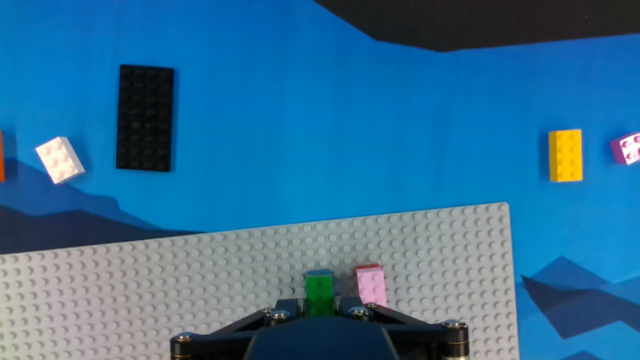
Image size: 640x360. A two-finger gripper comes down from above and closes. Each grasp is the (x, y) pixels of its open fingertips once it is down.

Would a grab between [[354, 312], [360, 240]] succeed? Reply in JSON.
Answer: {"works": true}

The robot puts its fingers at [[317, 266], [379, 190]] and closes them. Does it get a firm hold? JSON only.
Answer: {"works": false, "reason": "misses"}

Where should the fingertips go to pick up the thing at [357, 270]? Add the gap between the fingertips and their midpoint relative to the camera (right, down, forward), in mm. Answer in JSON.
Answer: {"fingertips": [[340, 294], [397, 260]], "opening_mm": 43, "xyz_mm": [29, 59, 291]}

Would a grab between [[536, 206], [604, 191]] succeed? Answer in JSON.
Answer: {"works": false, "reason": "misses"}

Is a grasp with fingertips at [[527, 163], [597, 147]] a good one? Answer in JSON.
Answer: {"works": true}

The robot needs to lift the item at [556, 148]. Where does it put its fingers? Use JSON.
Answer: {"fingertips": [[534, 157], [592, 153]]}

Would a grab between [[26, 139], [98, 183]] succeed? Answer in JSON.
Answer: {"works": true}

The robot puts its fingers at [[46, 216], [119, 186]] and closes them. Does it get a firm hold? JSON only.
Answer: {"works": false, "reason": "misses"}

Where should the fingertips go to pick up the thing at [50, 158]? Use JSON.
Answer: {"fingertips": [[34, 175], [91, 146]]}

